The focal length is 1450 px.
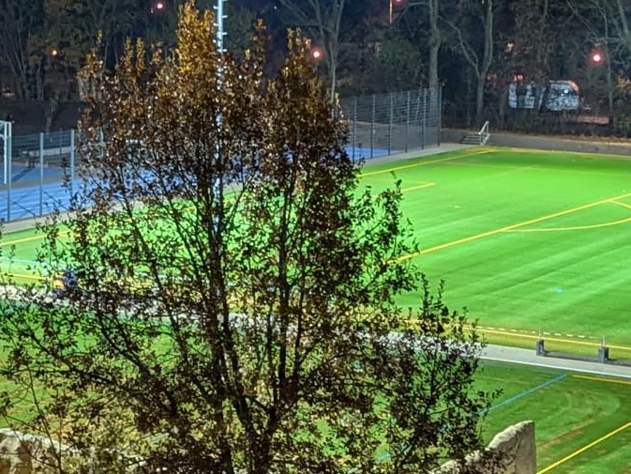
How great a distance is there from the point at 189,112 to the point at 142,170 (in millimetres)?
768

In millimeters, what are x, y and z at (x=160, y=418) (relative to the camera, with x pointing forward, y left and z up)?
(13374, 1423, -1661)

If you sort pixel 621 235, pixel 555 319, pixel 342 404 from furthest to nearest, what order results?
1. pixel 621 235
2. pixel 555 319
3. pixel 342 404

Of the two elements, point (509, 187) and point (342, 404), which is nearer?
point (342, 404)

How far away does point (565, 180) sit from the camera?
2482 inches

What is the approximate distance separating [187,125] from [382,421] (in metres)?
3.41

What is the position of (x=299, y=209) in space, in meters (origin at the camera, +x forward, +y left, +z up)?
(13.72, 0.15, 0.26)

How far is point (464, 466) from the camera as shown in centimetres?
1420

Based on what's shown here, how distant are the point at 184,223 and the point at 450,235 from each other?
32999 millimetres

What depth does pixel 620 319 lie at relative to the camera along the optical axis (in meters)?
35.6

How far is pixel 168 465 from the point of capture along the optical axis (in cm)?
1336

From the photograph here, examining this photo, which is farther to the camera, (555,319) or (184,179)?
(555,319)

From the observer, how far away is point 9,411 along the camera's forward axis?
84.0ft

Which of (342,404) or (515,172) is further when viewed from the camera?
(515,172)

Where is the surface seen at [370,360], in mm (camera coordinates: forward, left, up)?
(13447, -498, -1127)

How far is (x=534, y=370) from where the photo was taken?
101 feet

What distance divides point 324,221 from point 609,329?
72.5ft

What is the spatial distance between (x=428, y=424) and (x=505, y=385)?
16412 mm

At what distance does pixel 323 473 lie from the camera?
43.7ft

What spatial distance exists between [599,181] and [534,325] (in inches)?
1162

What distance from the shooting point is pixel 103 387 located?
542 inches

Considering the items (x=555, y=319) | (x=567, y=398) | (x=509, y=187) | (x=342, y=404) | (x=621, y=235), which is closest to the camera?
(x=342, y=404)

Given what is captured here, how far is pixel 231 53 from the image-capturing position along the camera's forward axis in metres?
14.3
